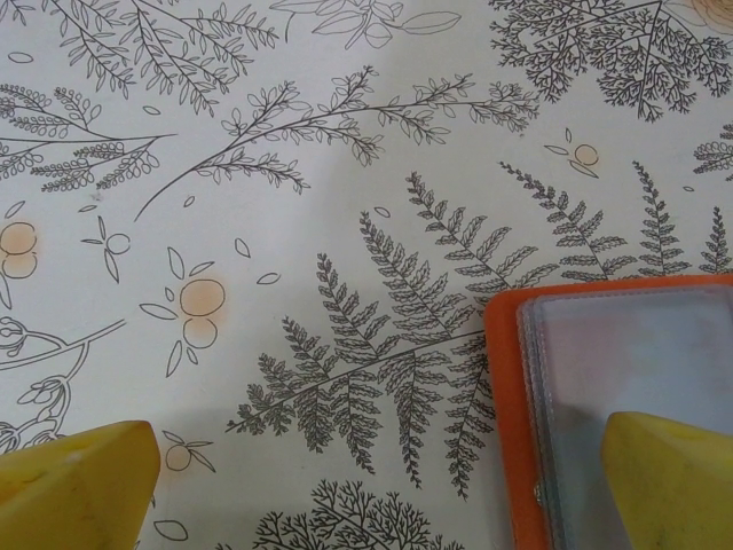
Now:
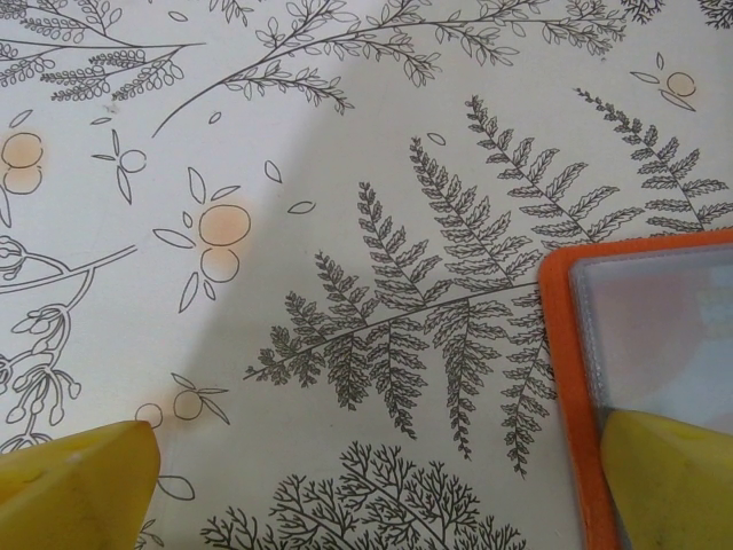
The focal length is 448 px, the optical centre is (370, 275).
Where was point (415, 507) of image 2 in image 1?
[376, 532]
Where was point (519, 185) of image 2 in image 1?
[454, 249]
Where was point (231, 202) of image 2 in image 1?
[207, 276]
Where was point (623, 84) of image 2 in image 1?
[539, 156]
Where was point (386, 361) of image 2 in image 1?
[347, 409]
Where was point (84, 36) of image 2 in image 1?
[68, 131]
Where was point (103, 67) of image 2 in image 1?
[87, 159]
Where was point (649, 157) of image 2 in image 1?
[562, 219]
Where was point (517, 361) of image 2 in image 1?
[456, 402]
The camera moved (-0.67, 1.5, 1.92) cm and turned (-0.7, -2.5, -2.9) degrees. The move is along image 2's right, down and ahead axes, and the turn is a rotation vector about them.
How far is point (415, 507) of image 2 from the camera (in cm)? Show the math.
Same point in image 1: (376, 532)
Lens distortion: small
Corrected for the turn = (376, 532) rotated by (0.7, 2.5, 2.9) degrees = (383, 525)
Shift in x = 383 - 415 = -32 px
Pixels from centre = 383 - 370 = 13 px
Depth = (focal length * move right - pixels from centre * move ahead) / shift = (448 * (-0.67) - 13 * 1.92) / (-32) = (-300.16 - 24.96) / (-32) = -325.12 / (-32) = 10.2 cm
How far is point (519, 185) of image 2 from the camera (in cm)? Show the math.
Same point in image 1: (454, 249)
Lens distortion: small
Corrected for the turn = (454, 249) rotated by (0.7, 2.5, 2.9) degrees = (476, 248)
Shift in y = 248 - 185 = 63 px
Pixels from centre = 248 - 275 = -27 px
Depth = (focal length * move down - pixels from centre * move ahead) / shift = (448 * 1.5 - (-27) * 1.92) / 63 = (672 - (-51.84)) / 63 = 723.84 / 63 = 11.5 cm
